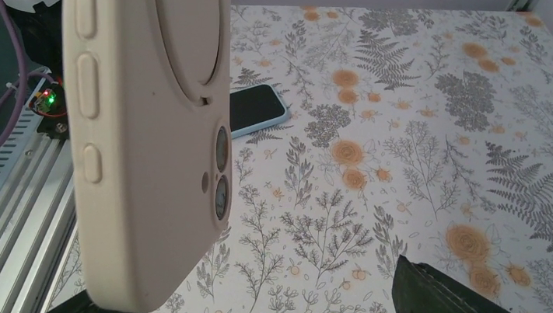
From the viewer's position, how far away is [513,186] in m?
0.419

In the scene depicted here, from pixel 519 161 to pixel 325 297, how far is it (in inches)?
12.52

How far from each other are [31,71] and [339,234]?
1.662ft

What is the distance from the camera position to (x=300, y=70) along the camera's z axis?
54.0cm

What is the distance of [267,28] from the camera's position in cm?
60.7

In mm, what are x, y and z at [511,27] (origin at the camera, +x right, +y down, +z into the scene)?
(424, -233, 617)

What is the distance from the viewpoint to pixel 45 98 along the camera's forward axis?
46.5 cm

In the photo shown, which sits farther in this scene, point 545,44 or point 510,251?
point 545,44

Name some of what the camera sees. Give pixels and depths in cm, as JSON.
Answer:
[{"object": "phone", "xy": [221, 197], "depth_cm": 11.4}]

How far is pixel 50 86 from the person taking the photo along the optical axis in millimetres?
474

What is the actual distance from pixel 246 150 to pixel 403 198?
0.205 metres

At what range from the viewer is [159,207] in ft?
0.237

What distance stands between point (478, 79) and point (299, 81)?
0.929 feet

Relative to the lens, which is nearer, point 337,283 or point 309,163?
point 337,283

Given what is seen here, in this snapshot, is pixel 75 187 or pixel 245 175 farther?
pixel 245 175

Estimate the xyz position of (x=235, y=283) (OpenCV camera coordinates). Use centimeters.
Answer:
(-4.3, 13.3, 34.2)

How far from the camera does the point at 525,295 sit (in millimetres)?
341

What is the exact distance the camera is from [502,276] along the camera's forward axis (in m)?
0.352
